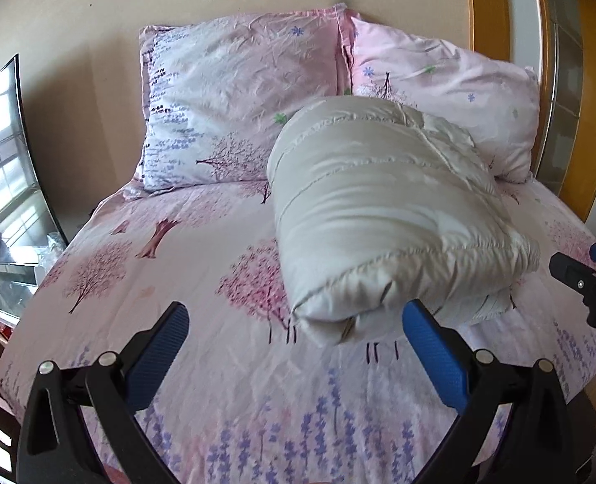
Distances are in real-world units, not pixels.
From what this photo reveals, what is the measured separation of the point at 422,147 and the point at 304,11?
0.453 metres

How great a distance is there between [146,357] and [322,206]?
0.473 ft

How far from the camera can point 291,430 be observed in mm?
157

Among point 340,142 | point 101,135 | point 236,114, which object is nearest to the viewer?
point 340,142

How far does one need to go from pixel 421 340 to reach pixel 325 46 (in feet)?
1.789

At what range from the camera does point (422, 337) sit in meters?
0.089

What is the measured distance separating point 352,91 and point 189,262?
0.461 m

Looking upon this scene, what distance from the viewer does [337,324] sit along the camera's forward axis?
169 millimetres

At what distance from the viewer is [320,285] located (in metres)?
0.148

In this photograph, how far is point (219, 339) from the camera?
22.3 cm

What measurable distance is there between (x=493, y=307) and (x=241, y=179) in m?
0.455

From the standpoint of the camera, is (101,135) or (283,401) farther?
(101,135)

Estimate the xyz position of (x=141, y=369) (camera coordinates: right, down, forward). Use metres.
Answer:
(-0.050, 0.042, 0.064)

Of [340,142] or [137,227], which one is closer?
[340,142]

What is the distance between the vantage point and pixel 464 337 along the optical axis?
209 mm

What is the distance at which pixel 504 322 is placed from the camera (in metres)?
0.212

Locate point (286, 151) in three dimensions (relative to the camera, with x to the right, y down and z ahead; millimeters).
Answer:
(-12, -101, 273)

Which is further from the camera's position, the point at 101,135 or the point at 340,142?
the point at 101,135

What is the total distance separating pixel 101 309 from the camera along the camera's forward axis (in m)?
0.237

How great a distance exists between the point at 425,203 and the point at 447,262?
0.147ft

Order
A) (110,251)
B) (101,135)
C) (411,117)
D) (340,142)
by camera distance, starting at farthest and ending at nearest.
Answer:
(101,135) > (110,251) > (411,117) > (340,142)

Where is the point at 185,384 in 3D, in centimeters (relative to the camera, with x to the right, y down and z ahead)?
(-9.7, 12.5, 18.3)

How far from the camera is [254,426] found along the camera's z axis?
159mm
